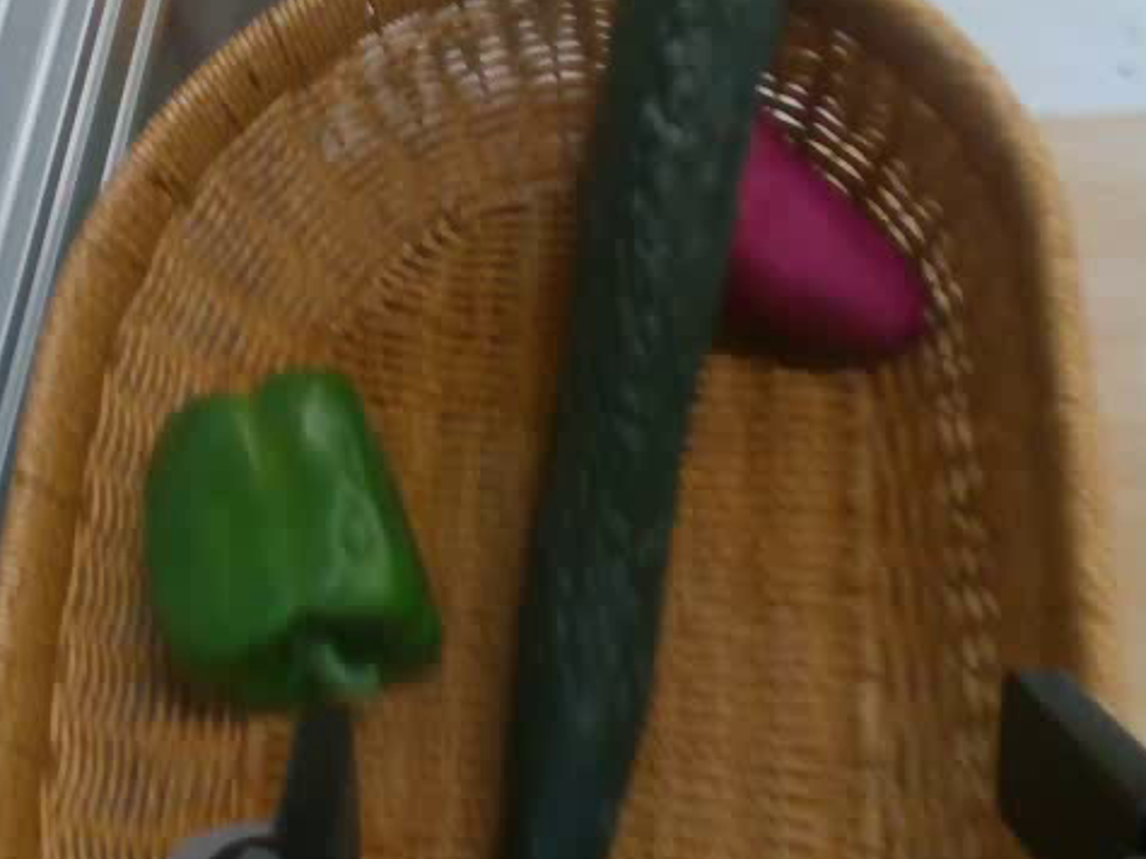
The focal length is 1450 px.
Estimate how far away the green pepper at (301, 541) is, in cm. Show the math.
Physical size: about 6.8 cm
Endpoints: (146, 590), (402, 510)
Size in the image = sqrt((402 - 146)^2 + (590 - 510)^2) = 268 px
Depth = focal length * physical size / size in the image = 1450 * 6.8 / 268 = 36.8 cm
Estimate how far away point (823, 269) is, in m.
0.376
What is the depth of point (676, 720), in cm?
37.6
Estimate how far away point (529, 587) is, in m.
0.366
